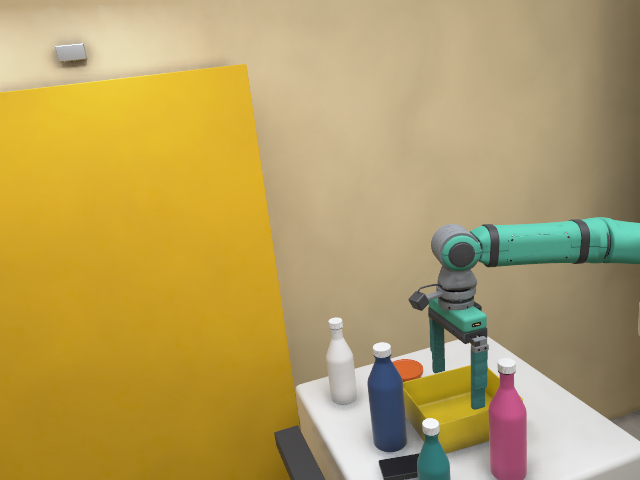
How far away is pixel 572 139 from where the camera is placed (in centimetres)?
206.7

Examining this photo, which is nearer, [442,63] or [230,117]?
[230,117]

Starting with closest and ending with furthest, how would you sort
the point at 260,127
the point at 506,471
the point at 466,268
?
1. the point at 466,268
2. the point at 506,471
3. the point at 260,127

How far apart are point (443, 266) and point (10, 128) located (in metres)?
1.02

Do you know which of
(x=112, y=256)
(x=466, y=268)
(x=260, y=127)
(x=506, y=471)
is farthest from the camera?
(x=260, y=127)

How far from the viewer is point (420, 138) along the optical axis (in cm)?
186.9

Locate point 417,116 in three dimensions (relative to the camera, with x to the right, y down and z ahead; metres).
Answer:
(0.322, -0.408, 1.845)

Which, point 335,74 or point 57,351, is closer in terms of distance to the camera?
point 57,351

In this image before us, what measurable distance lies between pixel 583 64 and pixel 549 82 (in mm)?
153

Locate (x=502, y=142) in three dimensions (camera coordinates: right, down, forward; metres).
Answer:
(0.645, -0.344, 1.975)

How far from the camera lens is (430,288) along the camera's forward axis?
203.3 centimetres

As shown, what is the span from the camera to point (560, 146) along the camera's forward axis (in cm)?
205.8

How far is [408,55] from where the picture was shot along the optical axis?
178.2 centimetres

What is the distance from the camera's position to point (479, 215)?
2021 millimetres

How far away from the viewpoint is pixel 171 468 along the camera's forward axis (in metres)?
1.63

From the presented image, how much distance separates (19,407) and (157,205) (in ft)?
2.08

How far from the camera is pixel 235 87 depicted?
1415 mm

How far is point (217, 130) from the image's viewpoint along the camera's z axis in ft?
4.68

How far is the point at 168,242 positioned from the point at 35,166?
14.08 inches

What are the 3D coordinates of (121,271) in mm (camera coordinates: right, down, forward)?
(-511, 81, 1440)

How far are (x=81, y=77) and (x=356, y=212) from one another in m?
0.91

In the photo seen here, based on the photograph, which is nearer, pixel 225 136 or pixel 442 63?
pixel 225 136

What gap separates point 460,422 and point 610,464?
297 mm
